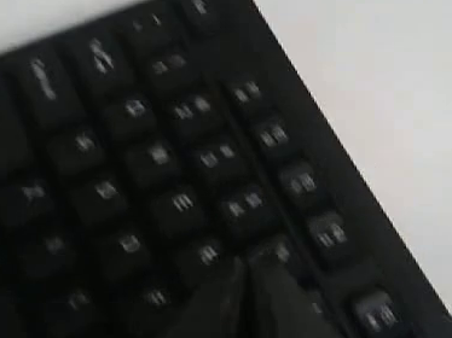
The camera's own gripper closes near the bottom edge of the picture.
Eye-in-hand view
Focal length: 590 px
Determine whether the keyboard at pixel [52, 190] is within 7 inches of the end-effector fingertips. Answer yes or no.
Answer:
Yes.
